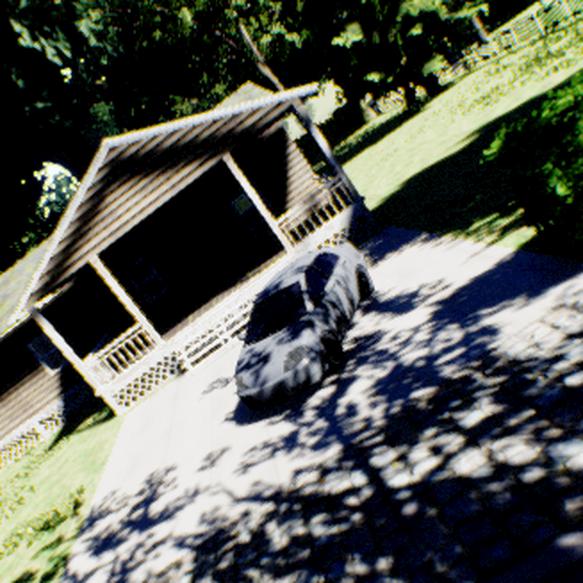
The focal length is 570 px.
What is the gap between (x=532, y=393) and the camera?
6460mm

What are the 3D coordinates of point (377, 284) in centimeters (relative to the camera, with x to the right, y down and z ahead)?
(190, -9, 1344)

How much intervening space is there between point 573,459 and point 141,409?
45.4ft

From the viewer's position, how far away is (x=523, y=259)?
9850mm

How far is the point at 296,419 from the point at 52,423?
63.7 ft

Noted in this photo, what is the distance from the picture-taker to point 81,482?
1413cm

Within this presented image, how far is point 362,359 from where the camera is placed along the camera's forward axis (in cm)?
1018

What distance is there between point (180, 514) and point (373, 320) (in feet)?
17.3

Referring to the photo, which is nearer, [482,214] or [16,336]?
[482,214]

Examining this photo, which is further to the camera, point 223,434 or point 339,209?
point 339,209

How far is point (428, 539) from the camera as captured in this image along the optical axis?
5.36 meters

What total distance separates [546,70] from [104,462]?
21.5 metres

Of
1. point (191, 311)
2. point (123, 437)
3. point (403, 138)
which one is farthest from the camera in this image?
point (403, 138)

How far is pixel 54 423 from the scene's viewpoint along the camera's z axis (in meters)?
22.6

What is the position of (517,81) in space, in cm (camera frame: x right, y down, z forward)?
(924, -855, 2581)

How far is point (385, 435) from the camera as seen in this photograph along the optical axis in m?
7.49

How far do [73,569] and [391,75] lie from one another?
35035 mm

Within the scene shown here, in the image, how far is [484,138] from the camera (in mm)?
20113

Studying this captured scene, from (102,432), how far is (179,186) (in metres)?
8.07

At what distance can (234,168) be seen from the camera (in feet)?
56.1

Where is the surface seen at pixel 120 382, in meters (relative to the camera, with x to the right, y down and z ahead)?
(-5.55, 2.97, 17.69)

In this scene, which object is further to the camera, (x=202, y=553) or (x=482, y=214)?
(x=482, y=214)

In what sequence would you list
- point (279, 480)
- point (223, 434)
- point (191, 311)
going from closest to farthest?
1. point (279, 480)
2. point (223, 434)
3. point (191, 311)
